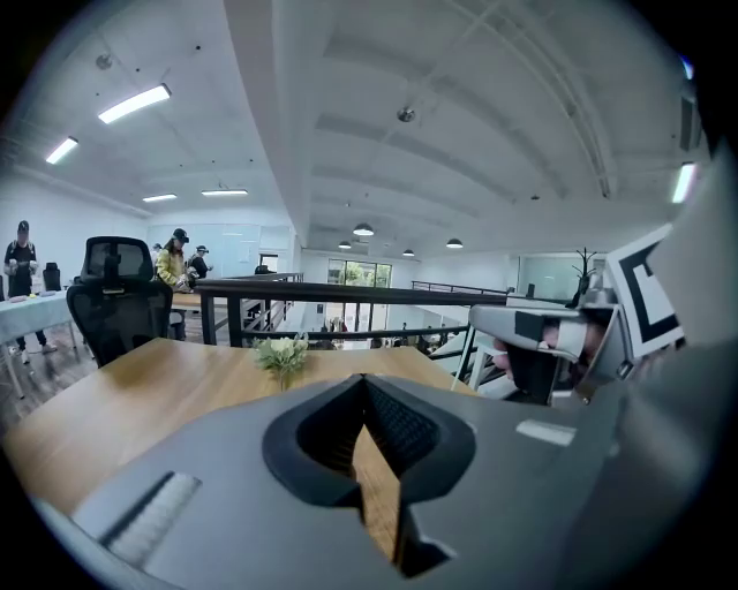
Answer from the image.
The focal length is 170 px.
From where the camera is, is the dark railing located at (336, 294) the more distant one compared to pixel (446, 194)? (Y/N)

N

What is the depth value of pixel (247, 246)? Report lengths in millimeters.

4315

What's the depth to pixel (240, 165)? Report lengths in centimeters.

318.2

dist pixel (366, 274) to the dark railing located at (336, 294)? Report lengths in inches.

244.8

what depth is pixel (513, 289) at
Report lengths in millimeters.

4888

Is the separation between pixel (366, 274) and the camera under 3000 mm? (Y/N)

N

